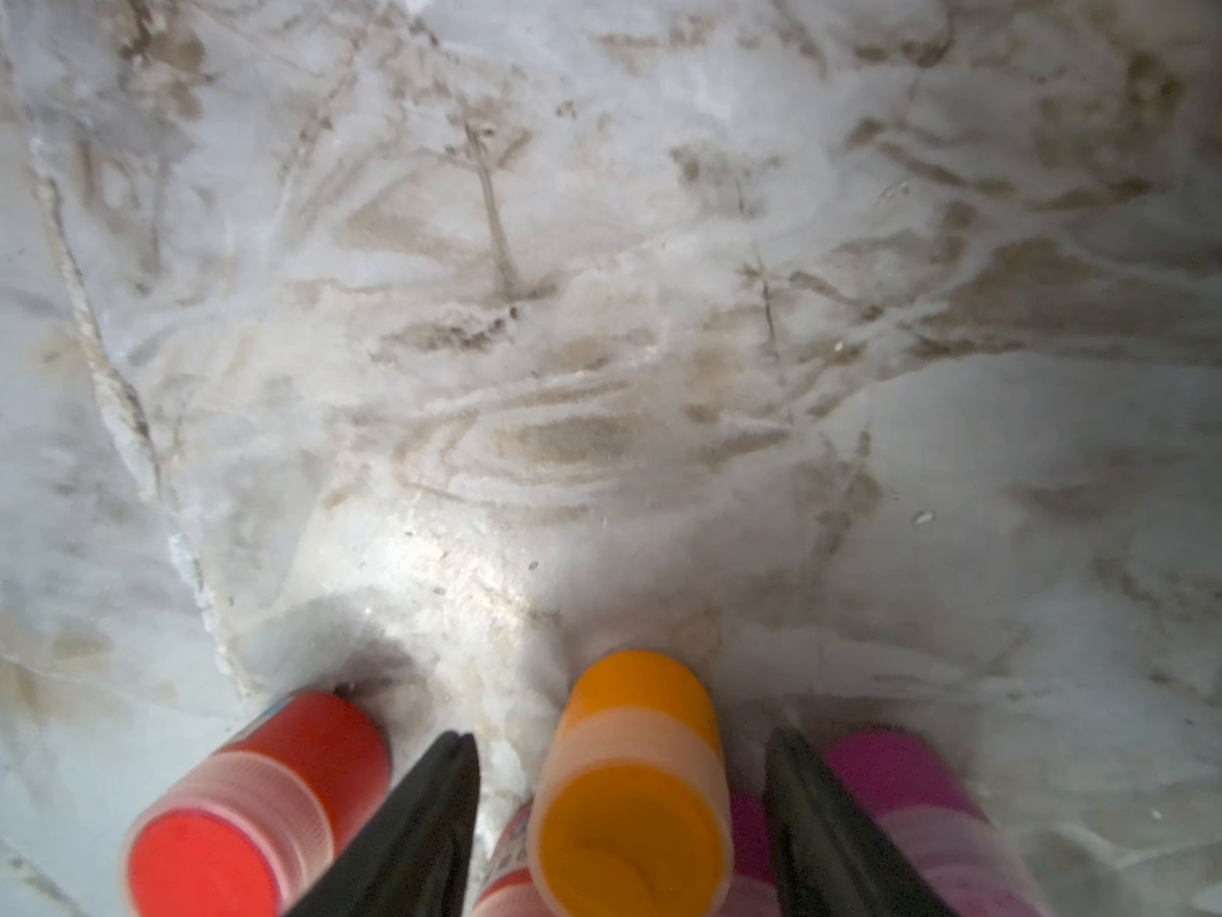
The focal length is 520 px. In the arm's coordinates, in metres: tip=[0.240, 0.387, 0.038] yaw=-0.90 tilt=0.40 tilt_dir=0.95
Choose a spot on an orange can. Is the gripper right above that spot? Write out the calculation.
Orange can: at (629, 819)
Where the gripper would land: (625, 756)
Gap right in the picture ≈ 0.002 m
Gap up in the picture ≈ 0.000 m
Picture right, in the arm's axes = (cos(yaw), sin(yaw)) = (cos(-0.90), sin(-0.90)) = (0.622, -0.783)
Picture up, in the arm's axes = (-sin(yaw), cos(yaw)) = (0.783, 0.622)
Move = gap right × picture right + gap up × picture up = 0.002 × (0.622, -0.783) + 0.000 × (0.783, 0.622) = (0.001, -0.002) m
Target = tip + move = (0.240, 0.387) + (0.001, -0.002) = (0.241, 0.385) m
Length of the move = √(0.001² + (-0.002)²) = 0.002 m
Lined up (within 0.02 m)? 0.002 < 0.02, so yes
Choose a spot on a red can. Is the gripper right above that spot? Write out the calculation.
Red can: at (249, 828)
Where the gripper would land: (625, 756)
Gap right in the picture ≈ -0.066 m
Gap up in the picture ≈ -0.010 m
Picture right, in the arm's axes = (cos(yaw), sin(yaw)) = (cos(-0.90), sin(-0.90)) = (0.622, -0.783)
Picture up, in the arm's axes = (-sin(yaw), cos(yaw)) = (0.783, 0.622)
Move = gap right × picture right + gap up × picture up = -0.066 × (0.622, -0.783) + (-0.010) × (0.783, 0.622) = (-0.049, 0.045) m
Target = tip + move = (0.240, 0.387) + (-0.049, 0.045) = (0.191, 0.432) m
Length of the move = √((-0.049)² + 0.045²) = 0.067 m
Lined up (within 0.02 m)? 0.067 ≥ 0.02, so no
